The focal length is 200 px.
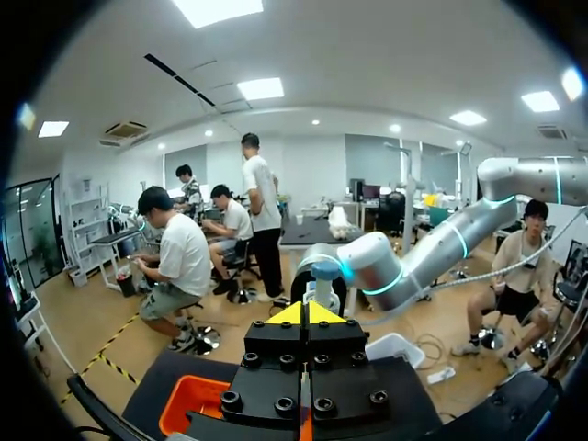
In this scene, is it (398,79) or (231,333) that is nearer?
(231,333)

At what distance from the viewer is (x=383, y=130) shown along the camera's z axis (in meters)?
4.007

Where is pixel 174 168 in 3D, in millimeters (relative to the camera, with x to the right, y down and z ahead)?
(-3872, -1829, 4723)

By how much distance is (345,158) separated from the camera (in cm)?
477.0

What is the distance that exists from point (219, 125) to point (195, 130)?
54.9 cm

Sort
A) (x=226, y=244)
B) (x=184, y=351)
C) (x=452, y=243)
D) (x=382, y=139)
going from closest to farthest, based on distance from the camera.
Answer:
(x=452, y=243)
(x=184, y=351)
(x=226, y=244)
(x=382, y=139)

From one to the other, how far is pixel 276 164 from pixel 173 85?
3305mm

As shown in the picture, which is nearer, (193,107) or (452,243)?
(452,243)

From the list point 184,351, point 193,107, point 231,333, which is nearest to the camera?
point 184,351

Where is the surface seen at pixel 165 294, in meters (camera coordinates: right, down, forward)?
(-0.883, 0.419, 0.977)

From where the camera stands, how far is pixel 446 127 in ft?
9.450

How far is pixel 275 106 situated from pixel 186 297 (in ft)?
10.504

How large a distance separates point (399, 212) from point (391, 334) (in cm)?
317.7

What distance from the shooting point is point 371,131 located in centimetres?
418.8

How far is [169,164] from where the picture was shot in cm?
468.3

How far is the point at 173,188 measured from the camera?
485.1cm

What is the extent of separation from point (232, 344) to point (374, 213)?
3811mm

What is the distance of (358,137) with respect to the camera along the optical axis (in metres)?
4.638

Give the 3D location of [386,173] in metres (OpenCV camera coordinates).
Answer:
(2.282, -1.544, 4.861)

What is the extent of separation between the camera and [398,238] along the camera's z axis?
12.556 feet

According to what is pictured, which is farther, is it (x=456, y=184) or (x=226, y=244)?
(x=456, y=184)

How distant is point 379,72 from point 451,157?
15.923 feet

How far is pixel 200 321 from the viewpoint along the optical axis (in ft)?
5.156
